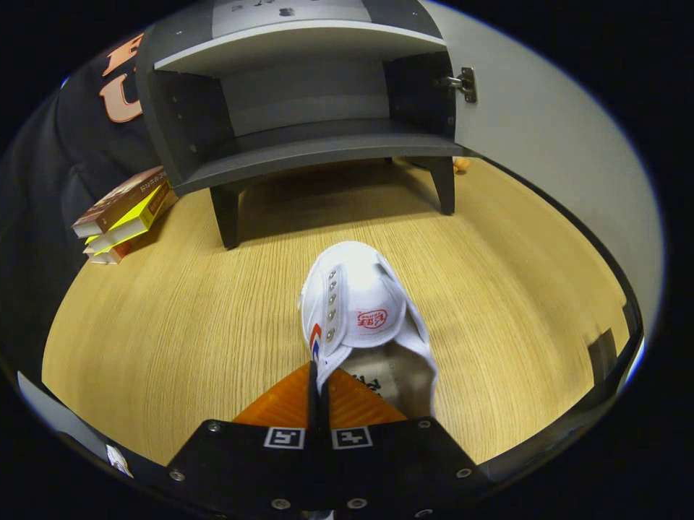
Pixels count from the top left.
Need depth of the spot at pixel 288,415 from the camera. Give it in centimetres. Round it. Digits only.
8
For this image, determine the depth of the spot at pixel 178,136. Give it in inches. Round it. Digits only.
7
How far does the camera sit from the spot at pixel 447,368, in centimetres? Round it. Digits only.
18
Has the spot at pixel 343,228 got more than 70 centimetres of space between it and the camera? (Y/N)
N
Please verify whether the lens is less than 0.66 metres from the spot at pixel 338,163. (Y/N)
Y
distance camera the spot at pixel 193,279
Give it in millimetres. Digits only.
262
